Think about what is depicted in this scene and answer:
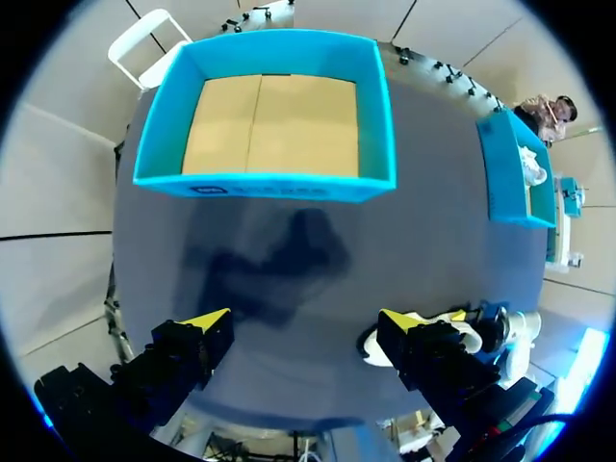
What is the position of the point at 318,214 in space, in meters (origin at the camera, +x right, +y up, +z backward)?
(0.021, 0.039, -0.370)

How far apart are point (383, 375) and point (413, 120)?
620mm

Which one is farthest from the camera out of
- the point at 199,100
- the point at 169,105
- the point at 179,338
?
the point at 199,100

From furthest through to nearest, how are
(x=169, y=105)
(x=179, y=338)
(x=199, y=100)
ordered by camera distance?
(x=199, y=100) > (x=169, y=105) > (x=179, y=338)

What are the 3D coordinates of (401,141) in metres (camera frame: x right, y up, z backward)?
(0.207, 0.205, -0.373)

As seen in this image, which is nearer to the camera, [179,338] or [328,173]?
[179,338]

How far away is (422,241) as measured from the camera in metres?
0.384

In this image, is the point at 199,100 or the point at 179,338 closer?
the point at 179,338

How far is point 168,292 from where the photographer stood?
1.181 feet

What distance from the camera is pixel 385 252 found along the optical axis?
0.380 meters

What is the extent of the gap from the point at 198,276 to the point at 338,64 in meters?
0.520

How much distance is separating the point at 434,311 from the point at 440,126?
0.457 meters

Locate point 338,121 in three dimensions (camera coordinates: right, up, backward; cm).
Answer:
(6.4, 22.9, -36.0)

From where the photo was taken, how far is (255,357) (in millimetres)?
374

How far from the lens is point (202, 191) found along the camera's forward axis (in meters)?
0.296

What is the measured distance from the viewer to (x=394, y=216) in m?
0.378

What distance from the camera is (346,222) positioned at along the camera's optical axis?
373 mm

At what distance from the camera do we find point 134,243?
351 millimetres

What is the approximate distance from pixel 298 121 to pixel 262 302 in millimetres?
361

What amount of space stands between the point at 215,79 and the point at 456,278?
756mm

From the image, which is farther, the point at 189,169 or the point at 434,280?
the point at 434,280

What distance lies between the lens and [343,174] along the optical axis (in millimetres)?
363

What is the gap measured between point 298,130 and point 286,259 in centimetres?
24.9
